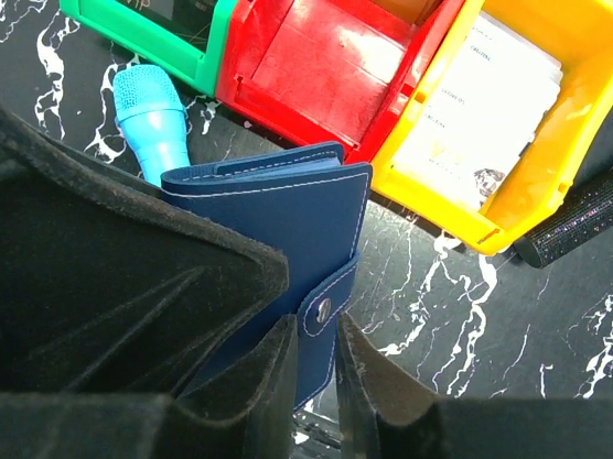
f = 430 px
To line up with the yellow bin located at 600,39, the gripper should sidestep right.
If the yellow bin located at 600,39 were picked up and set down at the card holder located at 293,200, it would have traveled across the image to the left.
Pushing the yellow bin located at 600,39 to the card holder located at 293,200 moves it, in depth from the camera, closer
